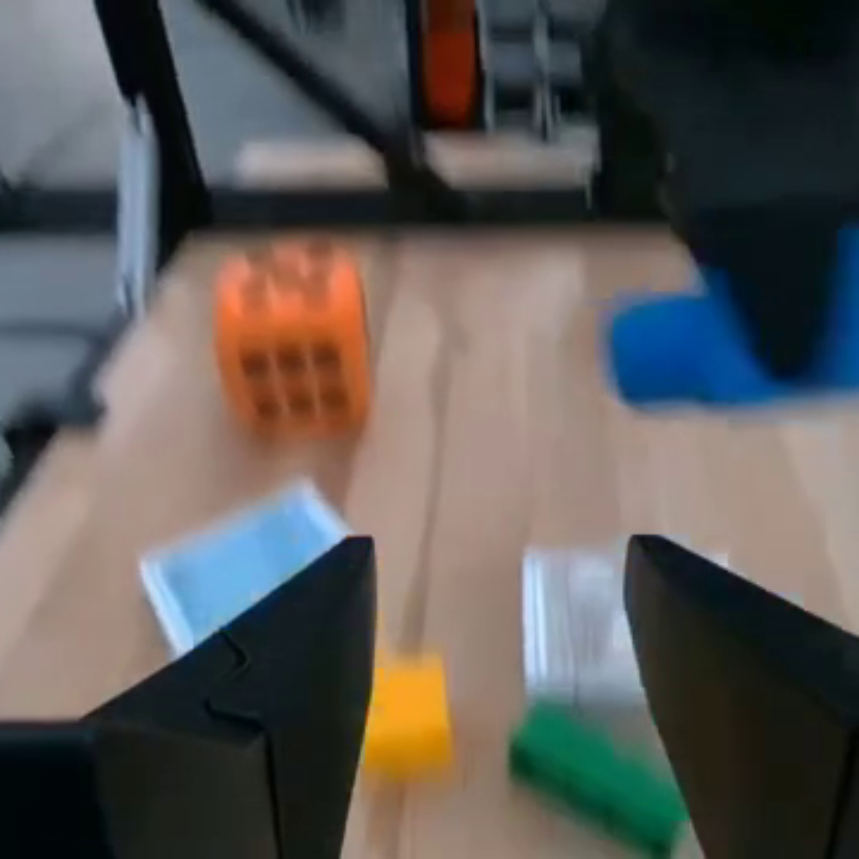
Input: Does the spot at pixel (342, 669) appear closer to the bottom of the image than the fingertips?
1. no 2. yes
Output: 2
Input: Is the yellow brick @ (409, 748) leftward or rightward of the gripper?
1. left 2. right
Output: 1
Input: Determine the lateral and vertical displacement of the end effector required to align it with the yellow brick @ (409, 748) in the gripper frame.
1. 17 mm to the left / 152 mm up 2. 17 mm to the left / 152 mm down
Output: 2
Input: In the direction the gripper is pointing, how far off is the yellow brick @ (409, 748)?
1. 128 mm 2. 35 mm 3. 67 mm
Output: 1
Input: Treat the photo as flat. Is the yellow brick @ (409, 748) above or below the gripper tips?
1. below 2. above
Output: 1
